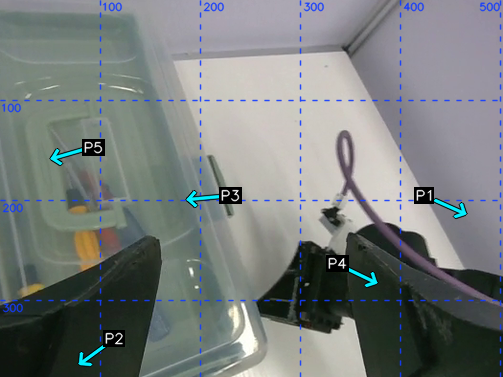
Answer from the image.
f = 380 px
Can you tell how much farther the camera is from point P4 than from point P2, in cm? roughly 3.0 centimeters
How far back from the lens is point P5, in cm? roughly 32.4 centimeters
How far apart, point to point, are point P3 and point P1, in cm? roughly 66.1 centimeters
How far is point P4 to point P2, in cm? roughly 8.1 centimeters
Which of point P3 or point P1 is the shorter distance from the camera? point P3
